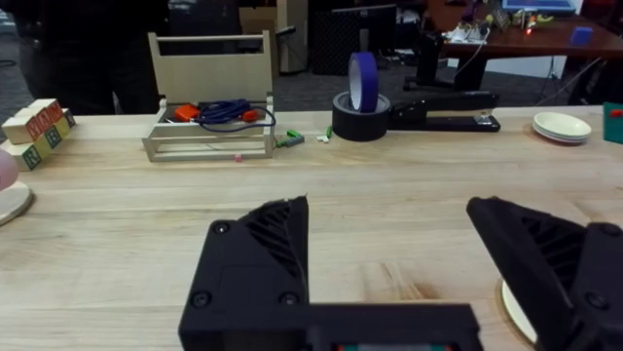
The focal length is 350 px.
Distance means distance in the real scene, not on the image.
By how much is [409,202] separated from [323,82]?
277.3 centimetres

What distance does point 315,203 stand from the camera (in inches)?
17.82

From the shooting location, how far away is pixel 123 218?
43.5 cm

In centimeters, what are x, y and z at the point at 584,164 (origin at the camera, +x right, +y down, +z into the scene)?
(39.9, -2.1, 51.2)

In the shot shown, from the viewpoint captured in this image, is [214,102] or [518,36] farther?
[518,36]

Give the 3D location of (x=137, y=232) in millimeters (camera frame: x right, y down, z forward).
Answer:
(-200, 63, 416)

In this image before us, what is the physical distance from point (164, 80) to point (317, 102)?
7.309 ft

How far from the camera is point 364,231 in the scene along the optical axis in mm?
412

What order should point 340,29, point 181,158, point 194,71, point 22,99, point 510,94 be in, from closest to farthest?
point 181,158 < point 194,71 < point 22,99 < point 510,94 < point 340,29

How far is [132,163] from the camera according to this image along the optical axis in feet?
1.752

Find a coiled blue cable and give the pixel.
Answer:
(226, 110)

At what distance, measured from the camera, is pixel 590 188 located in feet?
1.531

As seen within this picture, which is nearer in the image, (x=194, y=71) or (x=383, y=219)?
(x=383, y=219)

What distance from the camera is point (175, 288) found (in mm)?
352

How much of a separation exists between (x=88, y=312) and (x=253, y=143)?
0.300 m

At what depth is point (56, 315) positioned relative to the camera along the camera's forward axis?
0.331 metres

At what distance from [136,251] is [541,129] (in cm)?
61.1

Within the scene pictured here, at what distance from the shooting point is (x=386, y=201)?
0.454 metres
